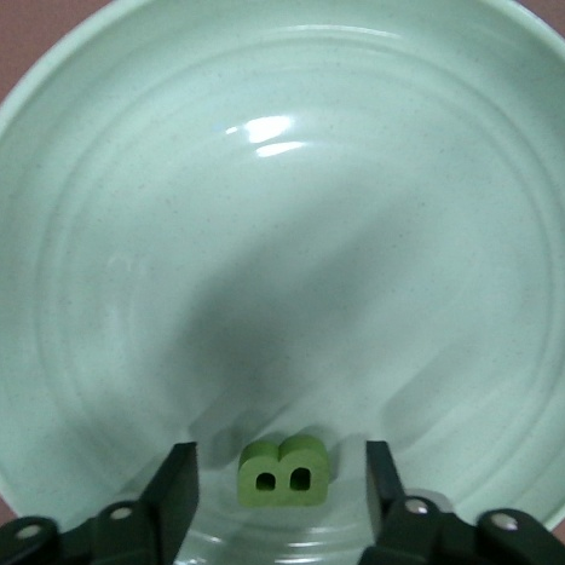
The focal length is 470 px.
how far left-right is the pale green plate near (67, 242) relative to the hand
Use cm.
=> 5.8 to the left
Should the gripper go up or down in the onboard camera view so it's aimed squarely at the pale green plate near (67, 242)?
=> up
distance from camera to the pale green plate near (67, 242) (cm)? Leave out the unit.
=> 13.1
